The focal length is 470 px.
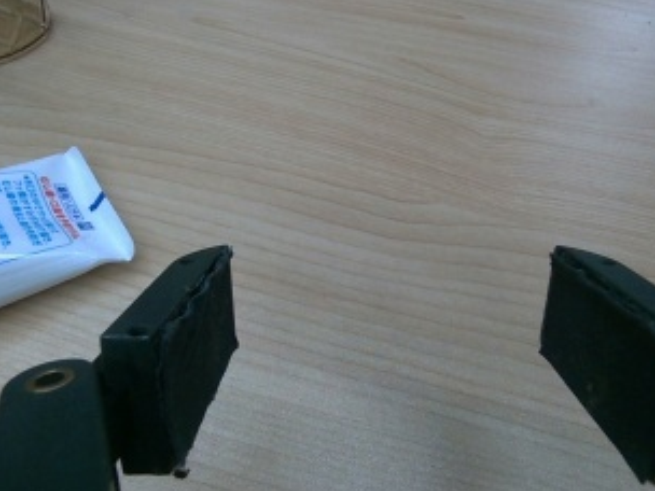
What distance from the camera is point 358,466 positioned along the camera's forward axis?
120mm

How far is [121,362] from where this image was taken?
0.210 ft

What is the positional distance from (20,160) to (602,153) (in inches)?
9.41

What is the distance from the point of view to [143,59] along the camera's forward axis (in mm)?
232

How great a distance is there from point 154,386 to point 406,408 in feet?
0.272

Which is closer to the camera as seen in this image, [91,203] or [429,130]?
[91,203]

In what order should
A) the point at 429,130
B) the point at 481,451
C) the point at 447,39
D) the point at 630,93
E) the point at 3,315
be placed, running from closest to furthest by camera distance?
1. the point at 481,451
2. the point at 3,315
3. the point at 429,130
4. the point at 630,93
5. the point at 447,39

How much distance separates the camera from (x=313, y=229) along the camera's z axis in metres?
0.168

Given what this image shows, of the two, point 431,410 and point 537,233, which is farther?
point 537,233

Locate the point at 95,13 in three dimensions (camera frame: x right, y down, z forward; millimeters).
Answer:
(-126, -126, 259)

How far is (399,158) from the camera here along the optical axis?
19.1 centimetres

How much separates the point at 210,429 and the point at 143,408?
0.066 meters

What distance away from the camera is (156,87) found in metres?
0.219

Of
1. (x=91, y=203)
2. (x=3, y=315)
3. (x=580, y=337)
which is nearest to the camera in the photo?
(x=580, y=337)

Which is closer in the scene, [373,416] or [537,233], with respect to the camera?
[373,416]

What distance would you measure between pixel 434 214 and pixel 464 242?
0.052ft

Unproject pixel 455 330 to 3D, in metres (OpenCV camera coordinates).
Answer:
(0.040, 0.027, 0.144)

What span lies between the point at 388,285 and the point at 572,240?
72mm

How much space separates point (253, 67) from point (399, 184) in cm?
10.2

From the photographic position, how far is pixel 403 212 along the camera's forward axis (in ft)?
0.570

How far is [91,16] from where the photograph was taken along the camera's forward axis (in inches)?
10.12

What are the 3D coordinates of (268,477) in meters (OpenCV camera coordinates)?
(-0.015, 0.059, 0.118)

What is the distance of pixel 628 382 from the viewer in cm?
7.2
